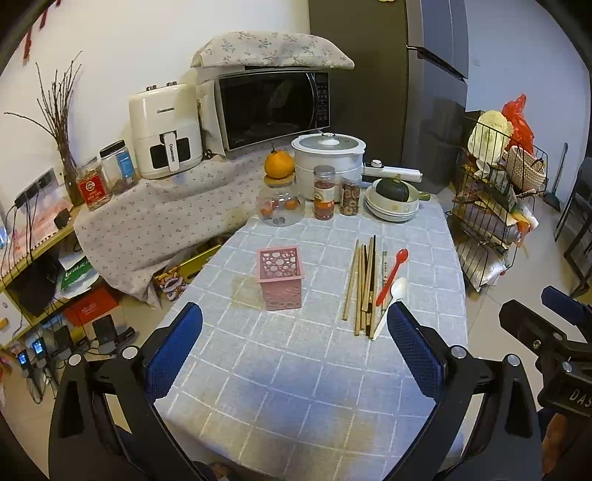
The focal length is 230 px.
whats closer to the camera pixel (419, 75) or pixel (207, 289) pixel (207, 289)
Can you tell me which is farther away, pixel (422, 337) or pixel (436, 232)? pixel (436, 232)
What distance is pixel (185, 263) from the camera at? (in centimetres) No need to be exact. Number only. 71
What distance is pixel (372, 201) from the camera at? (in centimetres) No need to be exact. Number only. 63
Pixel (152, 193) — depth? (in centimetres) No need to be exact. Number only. 60
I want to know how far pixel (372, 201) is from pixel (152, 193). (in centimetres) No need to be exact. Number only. 67
